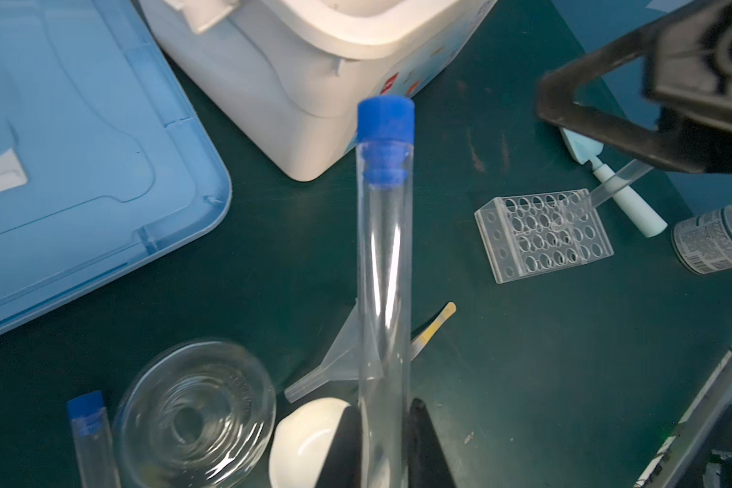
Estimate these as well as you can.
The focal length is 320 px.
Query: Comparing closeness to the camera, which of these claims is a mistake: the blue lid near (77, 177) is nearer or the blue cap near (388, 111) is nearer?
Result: the blue lid is nearer
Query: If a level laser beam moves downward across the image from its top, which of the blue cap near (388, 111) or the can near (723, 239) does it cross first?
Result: the blue cap
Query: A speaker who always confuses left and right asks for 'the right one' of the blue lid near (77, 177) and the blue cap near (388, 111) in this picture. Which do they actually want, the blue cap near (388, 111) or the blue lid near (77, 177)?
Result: the blue lid
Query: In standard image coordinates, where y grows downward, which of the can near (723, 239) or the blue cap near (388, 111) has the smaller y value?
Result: the blue cap
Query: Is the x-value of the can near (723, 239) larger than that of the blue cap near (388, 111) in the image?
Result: yes
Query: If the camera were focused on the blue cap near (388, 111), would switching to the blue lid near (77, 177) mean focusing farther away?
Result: yes
